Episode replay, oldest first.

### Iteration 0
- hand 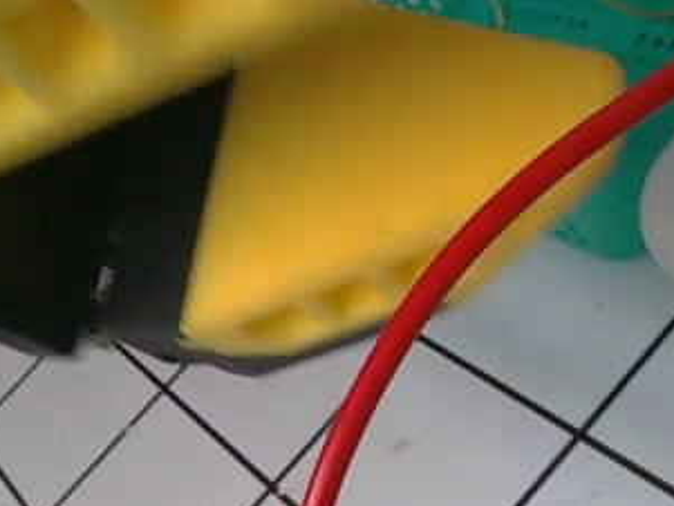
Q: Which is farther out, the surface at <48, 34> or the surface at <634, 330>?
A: The surface at <634, 330>.
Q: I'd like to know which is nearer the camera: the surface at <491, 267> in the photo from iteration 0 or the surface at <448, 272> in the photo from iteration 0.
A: The surface at <448, 272> in the photo from iteration 0.

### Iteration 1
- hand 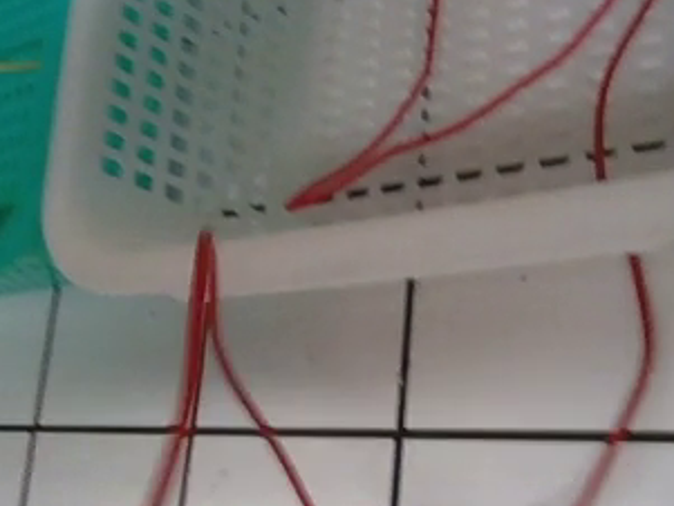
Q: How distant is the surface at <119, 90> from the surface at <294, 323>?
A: Approx. 0.115 meters.
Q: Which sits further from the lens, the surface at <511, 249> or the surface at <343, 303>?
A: The surface at <343, 303>.
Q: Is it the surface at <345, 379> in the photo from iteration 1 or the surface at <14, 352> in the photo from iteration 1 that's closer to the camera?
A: The surface at <345, 379> in the photo from iteration 1.
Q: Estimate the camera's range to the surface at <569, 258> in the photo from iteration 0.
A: Approx. 0.421 meters.
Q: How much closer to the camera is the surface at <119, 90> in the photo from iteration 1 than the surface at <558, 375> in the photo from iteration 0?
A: 0.052 meters.
